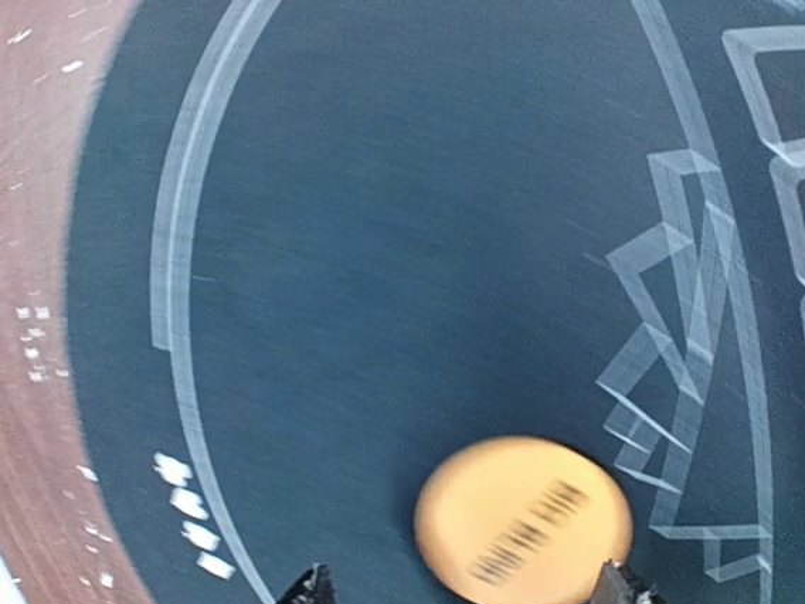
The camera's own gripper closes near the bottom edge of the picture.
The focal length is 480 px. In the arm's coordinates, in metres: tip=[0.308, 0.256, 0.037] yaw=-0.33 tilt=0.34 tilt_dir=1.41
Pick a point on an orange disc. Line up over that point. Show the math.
Orange disc: pixel (520, 518)
Where the gripper would land: (472, 549)
Offset right in the image: about 0.012 m
Offset up in the image: about 0.009 m
Image right, in the arm's axes = (cos(yaw), sin(yaw)) = (cos(-0.33), sin(-0.33)) = (0.946, -0.324)
Image up, in the arm's axes = (-sin(yaw), cos(yaw)) = (0.324, 0.946)
Move = offset right * image right + offset up * image up = 0.012 * (0.946, -0.324) + 0.009 * (0.324, 0.946) = (0.014, 0.005) m
New position = tip + move = (0.308, 0.256) + (0.014, 0.005) = (0.322, 0.261) m
Distance to move = sqrt(0.014^2 + 0.005^2) = 0.015 m
Lined up to begin with (within 0.02 m)? 0.015 < 0.02, so yes
